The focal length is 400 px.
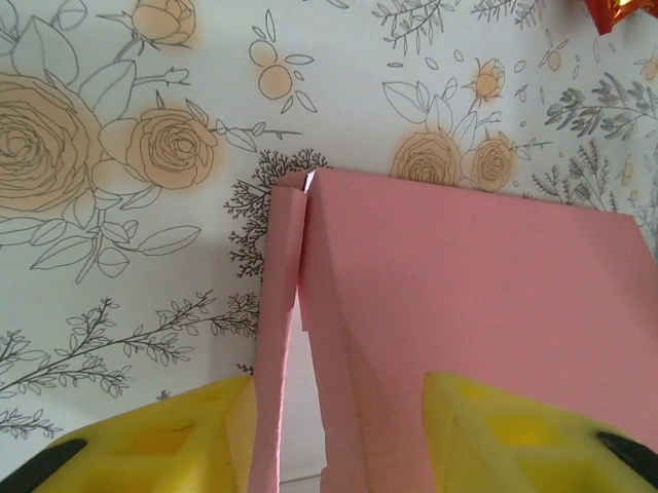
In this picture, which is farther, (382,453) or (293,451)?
(293,451)

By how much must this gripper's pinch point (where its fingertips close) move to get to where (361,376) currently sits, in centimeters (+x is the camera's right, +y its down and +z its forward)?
(0.6, 0.1, 1.6)

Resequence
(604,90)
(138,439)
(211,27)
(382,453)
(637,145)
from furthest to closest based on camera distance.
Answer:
(637,145) > (604,90) > (211,27) > (382,453) > (138,439)

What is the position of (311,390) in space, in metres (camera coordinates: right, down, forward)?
(-0.009, 0.062, 0.173)

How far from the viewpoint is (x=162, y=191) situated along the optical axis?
13.3 centimetres

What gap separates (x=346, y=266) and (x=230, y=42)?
85 mm

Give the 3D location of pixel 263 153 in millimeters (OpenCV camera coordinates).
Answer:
(-25, -34, 145)

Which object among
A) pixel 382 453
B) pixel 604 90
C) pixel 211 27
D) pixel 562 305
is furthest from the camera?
pixel 604 90

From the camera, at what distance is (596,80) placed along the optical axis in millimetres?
221

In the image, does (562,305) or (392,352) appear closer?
(392,352)

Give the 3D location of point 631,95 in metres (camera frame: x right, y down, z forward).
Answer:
(0.180, -0.092, 0.238)

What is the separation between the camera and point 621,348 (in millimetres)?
165

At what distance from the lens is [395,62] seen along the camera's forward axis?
16.3 centimetres

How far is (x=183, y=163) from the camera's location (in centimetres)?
13.4

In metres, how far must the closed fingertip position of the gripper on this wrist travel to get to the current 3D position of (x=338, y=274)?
0.039

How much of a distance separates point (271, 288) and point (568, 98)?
0.189 metres

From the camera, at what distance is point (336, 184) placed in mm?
140

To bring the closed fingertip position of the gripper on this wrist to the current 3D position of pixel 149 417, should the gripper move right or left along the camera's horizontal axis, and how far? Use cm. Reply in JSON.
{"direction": "left", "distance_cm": 3.5}

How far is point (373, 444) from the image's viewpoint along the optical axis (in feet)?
0.333

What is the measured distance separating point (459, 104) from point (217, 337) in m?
0.144

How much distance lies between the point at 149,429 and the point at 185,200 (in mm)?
83

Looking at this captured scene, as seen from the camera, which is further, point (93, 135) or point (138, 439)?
point (93, 135)

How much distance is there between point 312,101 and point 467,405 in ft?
0.387

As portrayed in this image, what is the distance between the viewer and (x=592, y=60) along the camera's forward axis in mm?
217

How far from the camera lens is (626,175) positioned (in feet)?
0.824

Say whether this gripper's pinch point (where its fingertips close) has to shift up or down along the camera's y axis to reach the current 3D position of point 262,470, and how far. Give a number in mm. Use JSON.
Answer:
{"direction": "down", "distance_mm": 52}

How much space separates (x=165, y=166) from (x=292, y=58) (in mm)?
60
